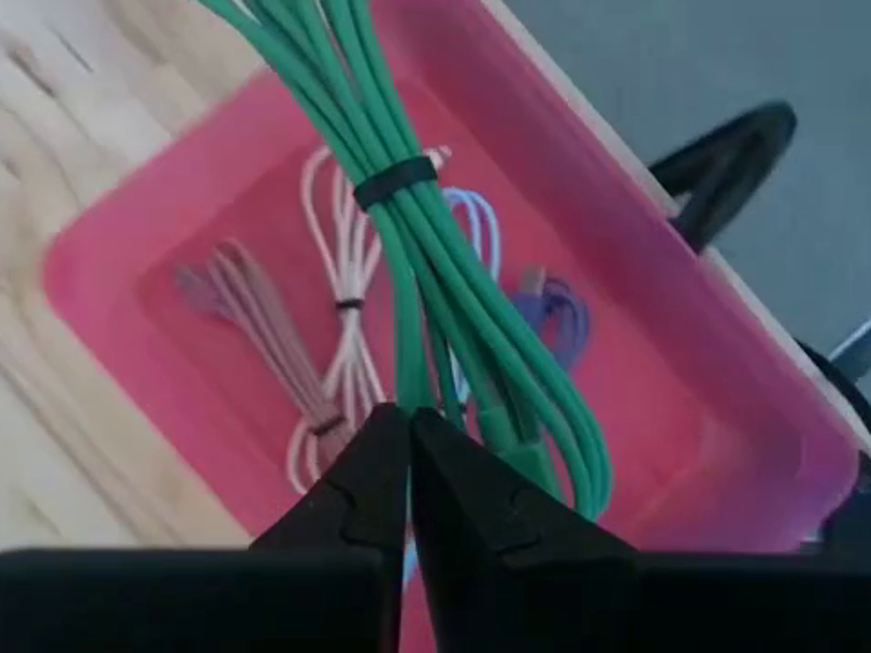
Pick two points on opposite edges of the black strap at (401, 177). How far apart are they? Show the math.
True size: about 1.6 cm
Opposite edges: (357, 197), (433, 163)
Size in pixels = sqrt((433 - 357)^2 + (197 - 163)^2) = 83 px
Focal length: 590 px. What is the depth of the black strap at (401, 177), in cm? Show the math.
Depth = focal length * true size / size in pixels = 590 * 1.6 / 83 = 11.4 cm
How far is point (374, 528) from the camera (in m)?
0.06
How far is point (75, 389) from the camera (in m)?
0.26
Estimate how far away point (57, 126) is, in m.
0.27
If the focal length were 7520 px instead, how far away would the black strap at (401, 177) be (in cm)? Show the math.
Depth = focal length * true size / size in pixels = 7520 * 1.6 / 83 = 145.0 cm
